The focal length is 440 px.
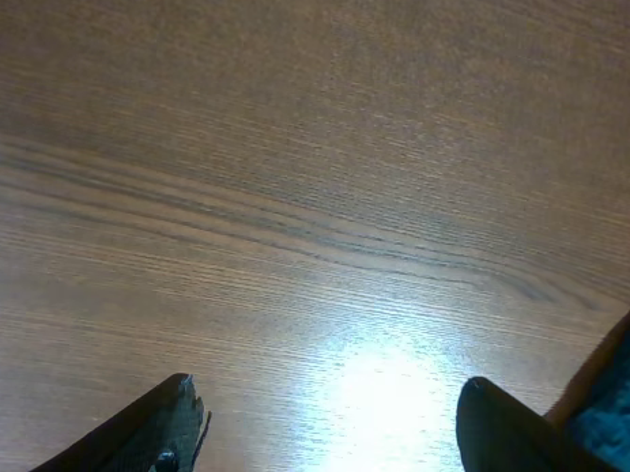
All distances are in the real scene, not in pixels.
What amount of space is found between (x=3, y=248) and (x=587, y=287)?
38.2 cm

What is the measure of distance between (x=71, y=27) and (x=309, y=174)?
146mm

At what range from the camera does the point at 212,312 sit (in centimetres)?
27.9

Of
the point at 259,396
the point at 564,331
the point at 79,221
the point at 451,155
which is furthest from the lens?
the point at 564,331

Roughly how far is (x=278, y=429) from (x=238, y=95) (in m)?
0.224

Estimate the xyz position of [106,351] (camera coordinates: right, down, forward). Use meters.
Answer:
(-0.129, 0.072, 0.277)

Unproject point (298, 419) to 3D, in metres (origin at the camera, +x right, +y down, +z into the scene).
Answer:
(-0.011, 0.129, 0.310)

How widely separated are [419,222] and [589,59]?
0.148m

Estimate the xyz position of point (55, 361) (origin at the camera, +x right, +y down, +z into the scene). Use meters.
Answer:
(-0.160, 0.077, 0.274)

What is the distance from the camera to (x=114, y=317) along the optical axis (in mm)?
272

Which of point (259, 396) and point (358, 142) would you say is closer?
point (358, 142)

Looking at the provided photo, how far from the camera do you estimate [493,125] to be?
27.4cm

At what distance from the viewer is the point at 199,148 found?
0.253 meters

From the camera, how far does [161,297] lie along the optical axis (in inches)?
10.73

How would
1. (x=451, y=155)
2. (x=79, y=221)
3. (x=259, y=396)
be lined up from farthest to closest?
1. (x=259, y=396)
2. (x=451, y=155)
3. (x=79, y=221)

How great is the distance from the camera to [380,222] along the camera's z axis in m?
0.279

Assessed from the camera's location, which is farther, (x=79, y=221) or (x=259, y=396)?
(x=259, y=396)

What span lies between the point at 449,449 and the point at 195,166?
281mm

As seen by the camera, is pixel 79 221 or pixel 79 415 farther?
pixel 79 415

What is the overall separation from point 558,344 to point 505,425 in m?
0.300

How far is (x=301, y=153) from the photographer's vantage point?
10.29 inches

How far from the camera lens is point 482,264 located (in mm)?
298

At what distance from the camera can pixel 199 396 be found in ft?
0.965
